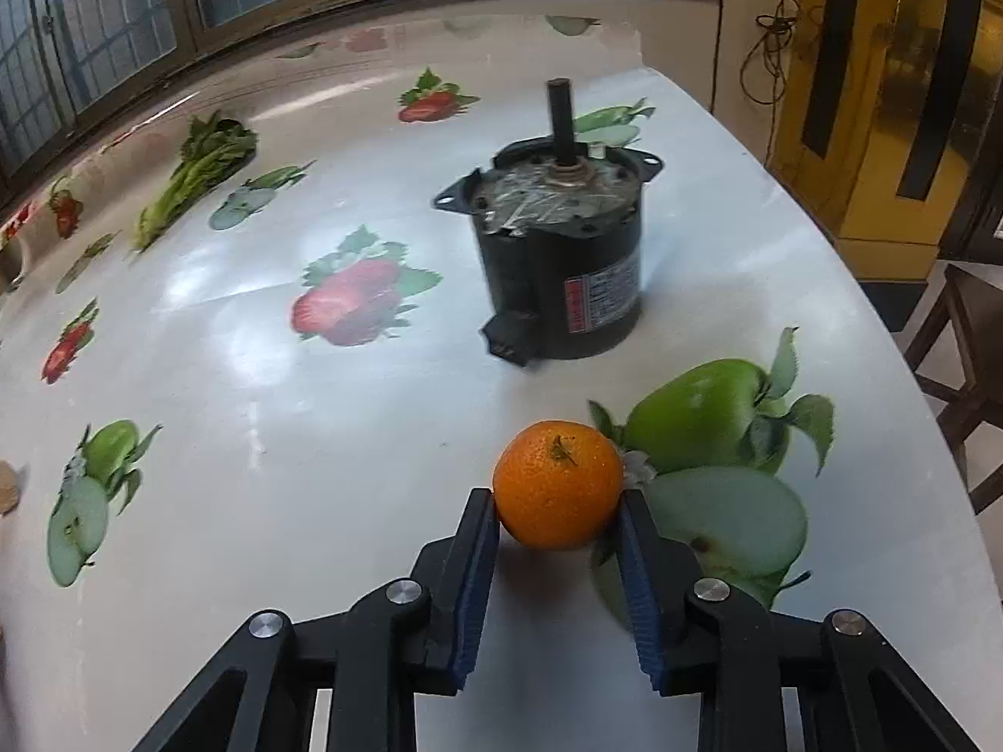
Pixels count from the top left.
**How far back from the lens is the orange fruit at [555, 481] in millimeters? Just the number.**
108

**Looking at the picture, what's the actual width of the orange fruit at [555, 481] in millimeters? Just the number.**
33

